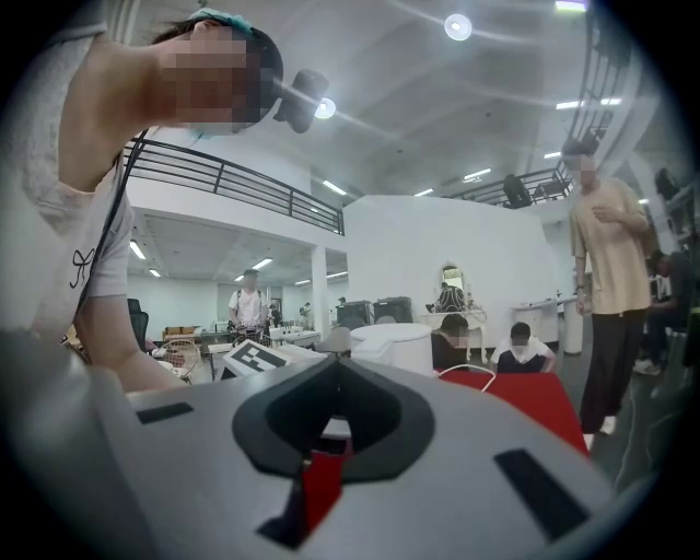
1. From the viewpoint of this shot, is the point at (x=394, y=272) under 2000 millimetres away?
no
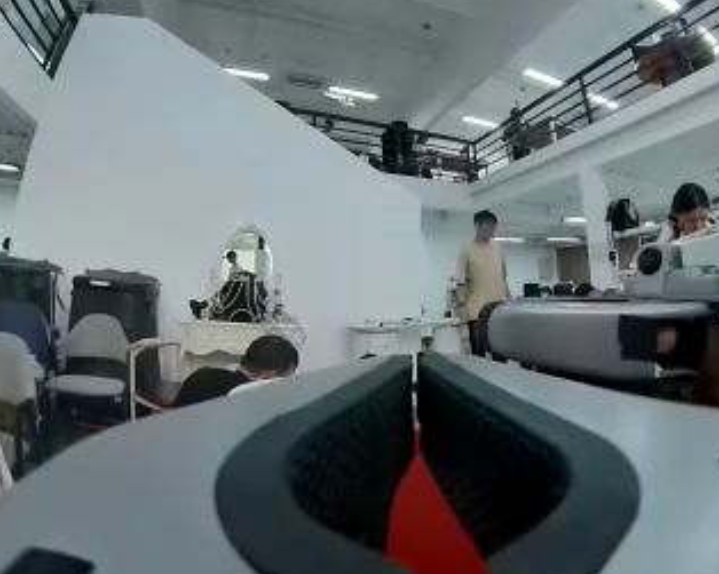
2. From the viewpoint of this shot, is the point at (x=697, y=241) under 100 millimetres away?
no
